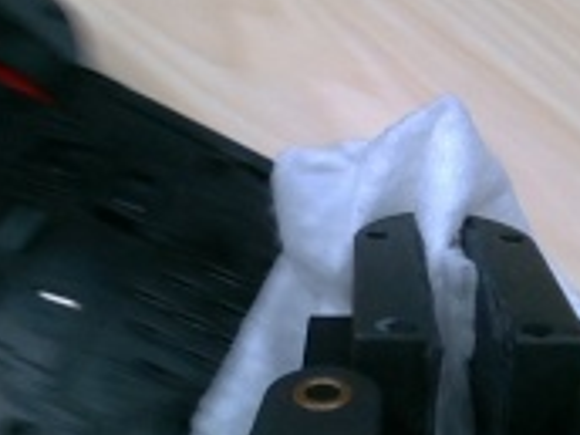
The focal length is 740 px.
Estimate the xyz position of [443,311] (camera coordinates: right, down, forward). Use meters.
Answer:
(0.019, 0.012, 0.089)

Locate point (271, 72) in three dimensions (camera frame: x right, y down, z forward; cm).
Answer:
(-0.4, -3.8, 19.4)

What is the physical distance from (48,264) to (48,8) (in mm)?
53

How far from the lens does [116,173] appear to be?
12.9 centimetres

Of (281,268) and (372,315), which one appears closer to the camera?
(372,315)

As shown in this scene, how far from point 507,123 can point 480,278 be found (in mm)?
108

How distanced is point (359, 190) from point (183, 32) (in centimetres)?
12.1

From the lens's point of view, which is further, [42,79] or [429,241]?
[42,79]

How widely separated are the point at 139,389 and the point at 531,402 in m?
0.061

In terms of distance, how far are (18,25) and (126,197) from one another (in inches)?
1.61

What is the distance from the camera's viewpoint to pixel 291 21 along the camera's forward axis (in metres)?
0.206

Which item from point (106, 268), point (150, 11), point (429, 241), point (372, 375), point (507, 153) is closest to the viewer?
point (372, 375)

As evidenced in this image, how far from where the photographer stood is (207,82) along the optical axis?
0.192 m

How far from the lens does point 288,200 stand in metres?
0.104

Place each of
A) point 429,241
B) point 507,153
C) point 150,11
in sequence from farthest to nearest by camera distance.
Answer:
point 150,11
point 507,153
point 429,241

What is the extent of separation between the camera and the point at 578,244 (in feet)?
0.531

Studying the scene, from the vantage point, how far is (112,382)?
0.112 meters

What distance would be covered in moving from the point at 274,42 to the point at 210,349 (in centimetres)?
12.4

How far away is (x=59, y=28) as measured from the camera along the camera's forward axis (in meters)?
0.143

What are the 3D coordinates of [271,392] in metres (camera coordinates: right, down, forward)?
(-0.002, 0.016, 0.069)

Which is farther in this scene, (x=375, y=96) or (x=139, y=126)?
(x=375, y=96)

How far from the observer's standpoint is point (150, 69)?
7.68 inches

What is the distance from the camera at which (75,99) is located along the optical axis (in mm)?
137
